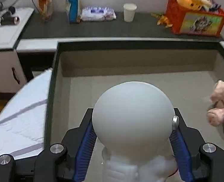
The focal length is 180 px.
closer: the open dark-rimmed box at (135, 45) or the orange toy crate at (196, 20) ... The open dark-rimmed box.
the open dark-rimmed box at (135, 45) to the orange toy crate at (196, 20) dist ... 79.6 cm.
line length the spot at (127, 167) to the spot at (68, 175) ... 3.4 cm.
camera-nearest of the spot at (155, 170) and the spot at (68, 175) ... The spot at (68, 175).
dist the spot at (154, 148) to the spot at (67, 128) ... 16.6 cm.
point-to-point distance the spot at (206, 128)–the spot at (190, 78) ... 10.0 cm.
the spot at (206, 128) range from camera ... 24.0 cm.
